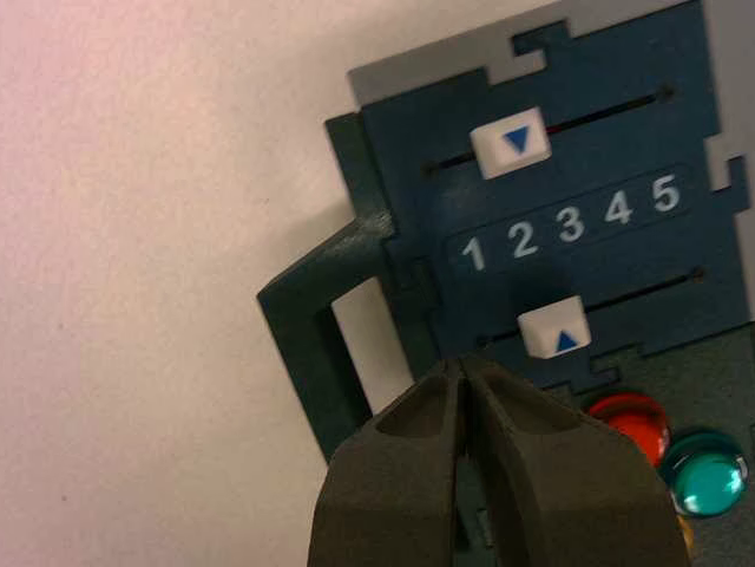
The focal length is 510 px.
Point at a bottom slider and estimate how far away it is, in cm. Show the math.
Position in the image: (553, 327)
Edges: (523, 340), (586, 318)
Span in the image = √((586 − 523)² + (340 − 318)²) = 67 px
Real span ≈ 1.9 cm
Depth = focal length × real span ÷ span in the image = 510 × 1.9 ÷ 67 = 14.5 cm
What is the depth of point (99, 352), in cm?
24.3
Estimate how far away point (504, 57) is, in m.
0.138
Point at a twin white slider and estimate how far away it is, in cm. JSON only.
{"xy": [510, 142], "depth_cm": 13.0}
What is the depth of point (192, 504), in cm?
26.7
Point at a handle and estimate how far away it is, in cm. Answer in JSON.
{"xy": [308, 319], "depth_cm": 15.5}
